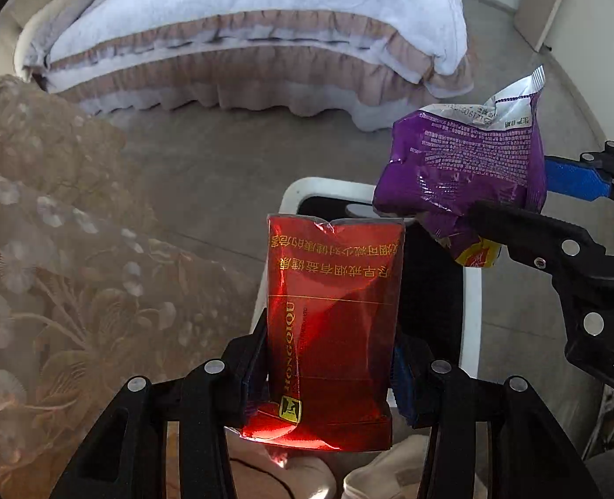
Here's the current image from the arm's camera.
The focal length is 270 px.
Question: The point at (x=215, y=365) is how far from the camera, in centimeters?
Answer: About 7 cm.

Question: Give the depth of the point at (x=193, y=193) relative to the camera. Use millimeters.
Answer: About 631 mm.

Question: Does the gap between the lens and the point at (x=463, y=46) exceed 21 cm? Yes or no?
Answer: Yes.

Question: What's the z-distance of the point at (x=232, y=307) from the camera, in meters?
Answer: About 0.31 m.

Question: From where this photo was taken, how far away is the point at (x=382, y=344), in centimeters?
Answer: About 8 cm.

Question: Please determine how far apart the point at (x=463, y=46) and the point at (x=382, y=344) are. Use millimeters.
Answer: About 520 mm.

